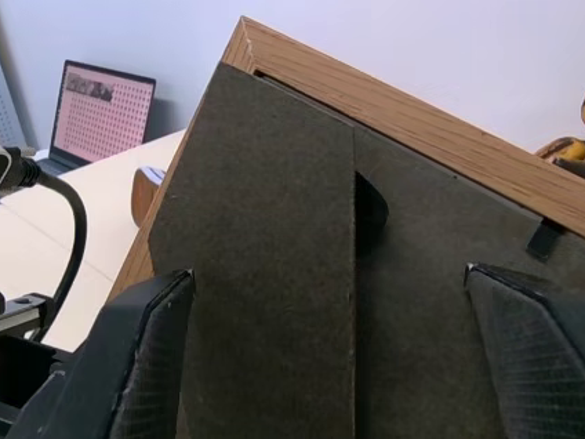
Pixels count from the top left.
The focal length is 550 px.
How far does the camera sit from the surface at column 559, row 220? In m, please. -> 0.107 m
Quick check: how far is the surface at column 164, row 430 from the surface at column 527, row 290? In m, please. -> 0.058 m
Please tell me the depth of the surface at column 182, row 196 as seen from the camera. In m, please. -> 0.115 m
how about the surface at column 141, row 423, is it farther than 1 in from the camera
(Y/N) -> Y
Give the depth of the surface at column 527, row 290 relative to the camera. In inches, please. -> 3.3 in
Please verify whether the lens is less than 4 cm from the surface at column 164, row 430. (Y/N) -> N
